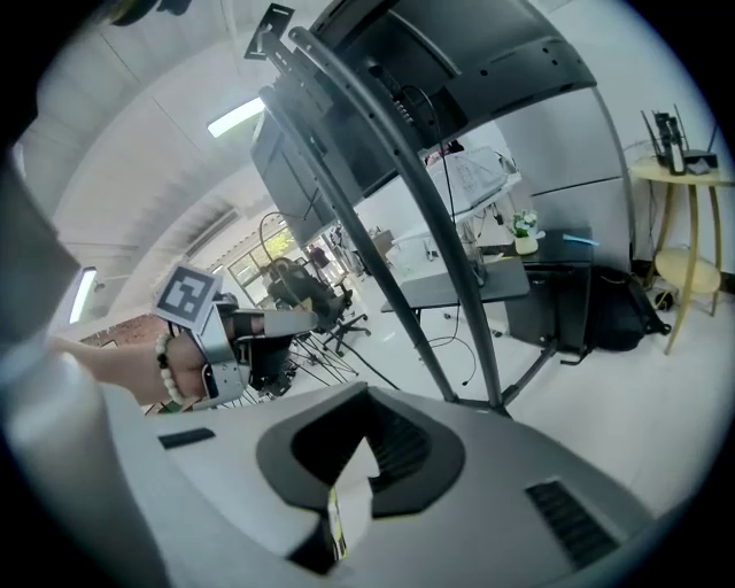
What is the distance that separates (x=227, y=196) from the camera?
2274mm

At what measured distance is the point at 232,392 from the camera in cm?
15.1

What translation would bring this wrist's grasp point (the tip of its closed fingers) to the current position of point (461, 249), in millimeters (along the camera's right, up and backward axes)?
(199, 139, -217)

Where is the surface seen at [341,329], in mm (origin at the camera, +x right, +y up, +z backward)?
(-287, -422, -1923)

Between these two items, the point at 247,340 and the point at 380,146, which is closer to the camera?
the point at 247,340

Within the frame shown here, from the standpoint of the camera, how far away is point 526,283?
33.6 centimetres

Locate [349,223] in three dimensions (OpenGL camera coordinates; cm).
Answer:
(-4.5, 17.9, -43.2)

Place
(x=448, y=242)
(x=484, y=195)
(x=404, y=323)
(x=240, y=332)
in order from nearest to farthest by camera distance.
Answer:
(x=240, y=332)
(x=448, y=242)
(x=404, y=323)
(x=484, y=195)

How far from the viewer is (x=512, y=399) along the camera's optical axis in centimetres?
52.5

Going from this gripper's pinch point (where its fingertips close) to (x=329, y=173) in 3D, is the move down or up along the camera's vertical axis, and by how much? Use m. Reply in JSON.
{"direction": "up", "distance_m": 0.362}

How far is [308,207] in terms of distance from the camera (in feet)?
2.100

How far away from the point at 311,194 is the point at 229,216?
10.651 feet

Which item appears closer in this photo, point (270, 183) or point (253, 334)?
point (253, 334)

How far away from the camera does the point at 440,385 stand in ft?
2.054

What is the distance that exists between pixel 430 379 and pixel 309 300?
953 mm

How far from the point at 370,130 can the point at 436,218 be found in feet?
0.943

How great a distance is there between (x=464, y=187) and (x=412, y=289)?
508mm

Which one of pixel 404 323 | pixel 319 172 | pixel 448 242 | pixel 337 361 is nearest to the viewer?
pixel 448 242

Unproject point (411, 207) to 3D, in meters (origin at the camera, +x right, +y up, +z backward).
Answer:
(0.712, 1.347, -2.550)

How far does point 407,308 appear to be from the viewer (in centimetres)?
51.1

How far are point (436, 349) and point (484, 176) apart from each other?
1.078 meters

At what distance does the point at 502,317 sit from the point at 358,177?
1.123 meters

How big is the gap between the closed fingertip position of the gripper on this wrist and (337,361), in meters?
1.746

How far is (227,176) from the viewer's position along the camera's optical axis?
68.16 inches

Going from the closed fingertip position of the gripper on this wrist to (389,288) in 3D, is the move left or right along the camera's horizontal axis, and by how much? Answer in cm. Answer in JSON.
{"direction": "right", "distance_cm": 7.2}

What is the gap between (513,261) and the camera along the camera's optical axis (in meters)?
0.442

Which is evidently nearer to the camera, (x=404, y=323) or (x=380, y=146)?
(x=380, y=146)
